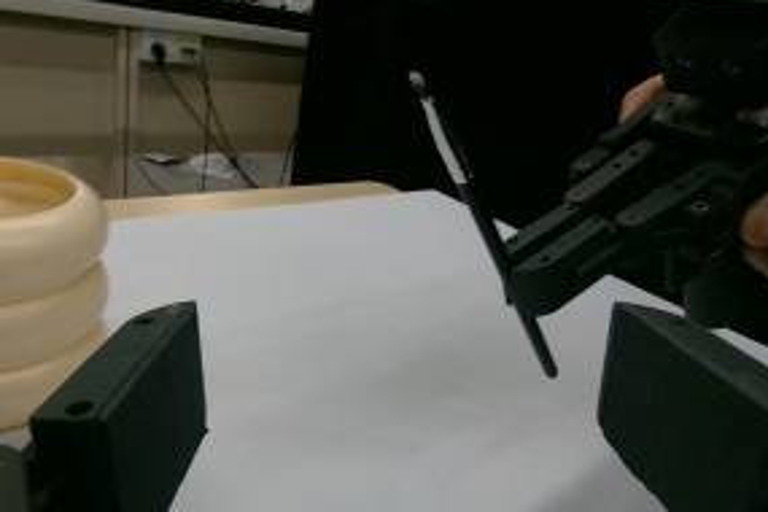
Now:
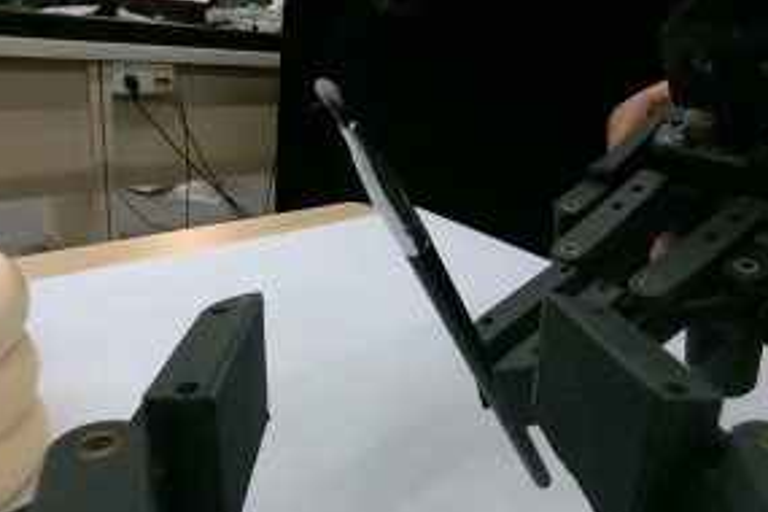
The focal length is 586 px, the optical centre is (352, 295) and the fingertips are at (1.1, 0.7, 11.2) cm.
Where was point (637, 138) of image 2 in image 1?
[640, 115]
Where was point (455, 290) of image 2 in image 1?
[489, 215]
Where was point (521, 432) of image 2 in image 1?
[533, 322]
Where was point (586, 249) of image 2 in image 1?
[589, 195]
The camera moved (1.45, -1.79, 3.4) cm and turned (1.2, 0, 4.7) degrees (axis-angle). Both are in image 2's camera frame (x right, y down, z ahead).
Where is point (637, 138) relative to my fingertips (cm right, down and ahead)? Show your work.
Same point in image 1: (640, 115)
Lens distortion: small, but the shift is too small to rely on once the turn is undone
Depth ≈ 19.2 cm
Right of the camera = (x - centre x) · depth / focal length = (637 - 352) · 19.2 / 586 = 9.3 cm
Down from the camera = (y - centre y) · depth / focal length = (138 - 295) · 19.2 / 586 = -5.1 cm
From the fingertips = (right, down, depth) - fingertips = (9.3, -5.1, 19.2) - (1.1, 0.7, 11.2) = (8.2, -5.8, 8.0) cm
Between the fingers? no
